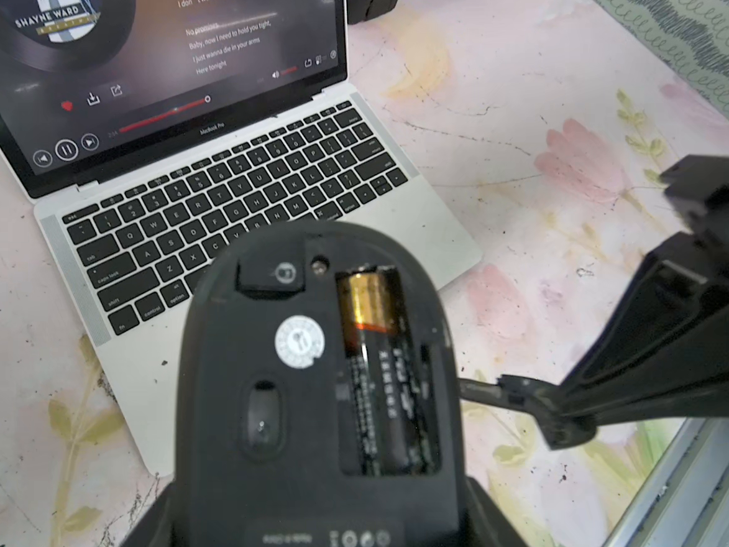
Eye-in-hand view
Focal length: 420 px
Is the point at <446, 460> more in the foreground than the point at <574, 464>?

yep

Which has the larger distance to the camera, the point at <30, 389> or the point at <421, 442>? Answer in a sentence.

Looking at the point at <30, 389> and the point at <421, 442>, the one further back is the point at <30, 389>.

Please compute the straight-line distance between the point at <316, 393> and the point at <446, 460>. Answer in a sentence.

The actual distance between the point at <316, 393> and the point at <446, 460> is close to 0.028 m.

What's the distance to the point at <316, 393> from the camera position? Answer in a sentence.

From the lens, the point at <316, 393> is about 0.081 m away.

